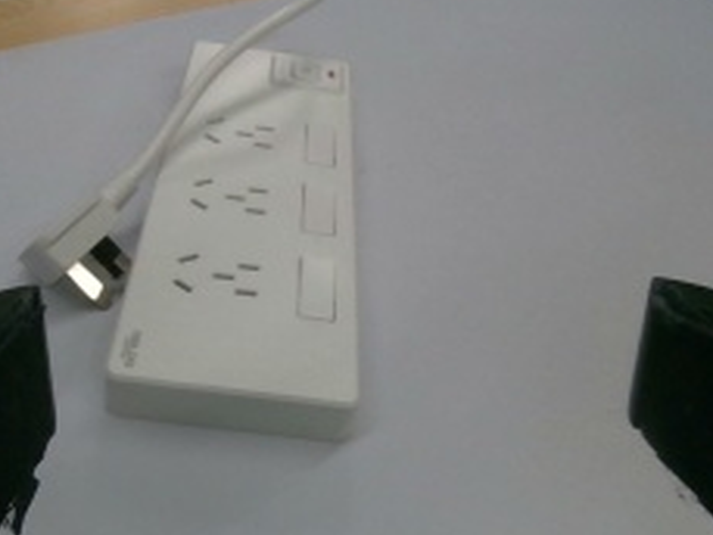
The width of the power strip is 0.083 metres.
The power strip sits 0.239 metres from the camera.
